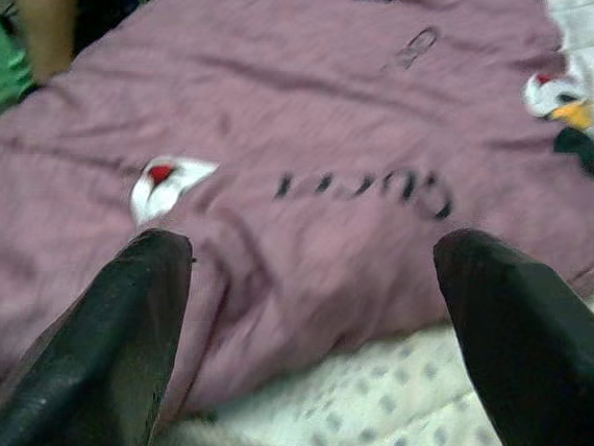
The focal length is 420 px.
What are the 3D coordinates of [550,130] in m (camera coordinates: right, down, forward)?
(0.211, -0.077, 0.358)

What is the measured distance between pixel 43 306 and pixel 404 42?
421mm

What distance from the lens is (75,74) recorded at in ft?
1.333

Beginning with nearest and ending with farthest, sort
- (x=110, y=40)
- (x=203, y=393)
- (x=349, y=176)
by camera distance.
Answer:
1. (x=203, y=393)
2. (x=349, y=176)
3. (x=110, y=40)

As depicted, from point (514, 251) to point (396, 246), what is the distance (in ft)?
0.448

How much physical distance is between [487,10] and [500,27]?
4.9 cm

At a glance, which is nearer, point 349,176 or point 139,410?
point 139,410

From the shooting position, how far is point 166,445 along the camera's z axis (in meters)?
0.210

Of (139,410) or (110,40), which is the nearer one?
(139,410)

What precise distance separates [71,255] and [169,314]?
0.194m

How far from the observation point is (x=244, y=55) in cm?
42.1

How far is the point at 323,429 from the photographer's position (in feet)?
0.708

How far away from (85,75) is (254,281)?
320mm

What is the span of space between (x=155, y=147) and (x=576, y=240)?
0.973 feet

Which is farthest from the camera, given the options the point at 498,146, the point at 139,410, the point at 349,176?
the point at 498,146

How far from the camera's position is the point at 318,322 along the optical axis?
0.685 ft

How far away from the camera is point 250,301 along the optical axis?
0.200m

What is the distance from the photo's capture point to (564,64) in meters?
0.452

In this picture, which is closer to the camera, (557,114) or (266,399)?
(266,399)

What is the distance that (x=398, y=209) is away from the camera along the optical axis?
22.2 cm

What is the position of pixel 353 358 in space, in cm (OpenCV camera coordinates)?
(3.2, 7.6, 24.0)

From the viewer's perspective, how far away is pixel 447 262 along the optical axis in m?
0.101

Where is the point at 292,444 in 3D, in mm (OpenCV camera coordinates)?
(-2, 109, 210)
